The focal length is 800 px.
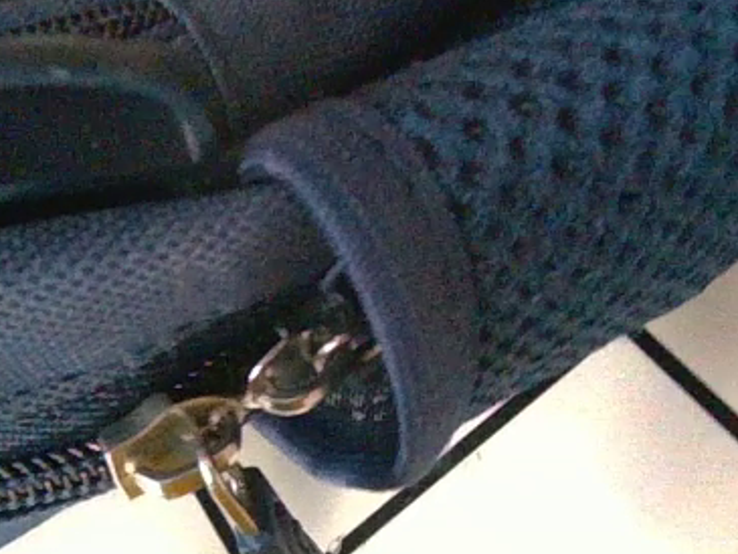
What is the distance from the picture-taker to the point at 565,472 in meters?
0.164

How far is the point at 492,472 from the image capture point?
0.169m

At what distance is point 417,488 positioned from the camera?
0.173 meters

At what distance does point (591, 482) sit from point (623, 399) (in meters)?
0.018

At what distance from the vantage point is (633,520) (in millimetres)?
155

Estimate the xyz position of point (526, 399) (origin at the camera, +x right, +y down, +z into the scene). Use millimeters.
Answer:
(34, 27, 173)

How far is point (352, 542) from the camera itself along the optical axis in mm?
173

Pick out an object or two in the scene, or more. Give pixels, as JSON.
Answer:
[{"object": "mesh strap", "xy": [641, 110]}, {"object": "metal slider", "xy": [166, 447]}]

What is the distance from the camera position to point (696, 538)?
0.150 meters

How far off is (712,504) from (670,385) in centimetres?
2.5

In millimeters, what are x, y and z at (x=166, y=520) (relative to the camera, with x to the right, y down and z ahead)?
(-50, 60, 191)

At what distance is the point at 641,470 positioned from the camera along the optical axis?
6.25 inches

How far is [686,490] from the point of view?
0.507 feet
